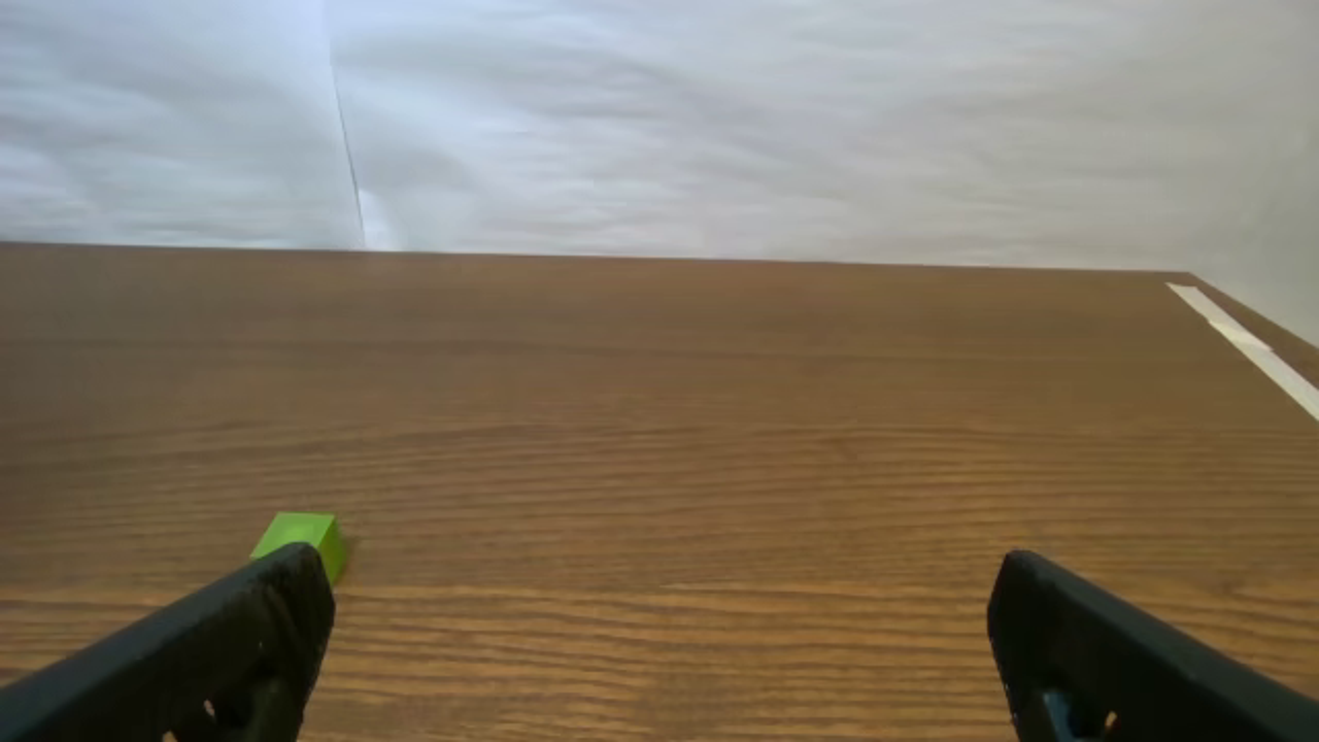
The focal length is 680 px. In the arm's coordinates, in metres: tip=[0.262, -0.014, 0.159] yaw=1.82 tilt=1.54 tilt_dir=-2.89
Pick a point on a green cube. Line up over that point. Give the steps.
Green cube: pixel (295, 526)
Spot straight below the gripper: below the picture
Gap right in the picture ≈ -0.159 m
Gap up in the picture ≈ 0.152 m
Picture right, in the arm's axes = (cos(yaw), sin(yaw)) = (cos(1.82), sin(1.82)) = (-0.247, 0.969)
Picture up, in the arm's axes = (-sin(yaw), cos(yaw)) = (-0.969, -0.247)
Move = gap right * picture right + gap up * picture up = -0.159 * (-0.247, 0.969) + 0.152 * (-0.969, -0.247) = (-0.108, -0.192) m
New position = tip + move = (0.262, -0.014) + (-0.108, -0.192) = (0.154, -0.206) m
Length of the move = sqrt((-0.108)^2 + (-0.192)^2) = 0.220 m
Lined up to begin with (within 0.02 m)? 0.220 >= 0.02, so no
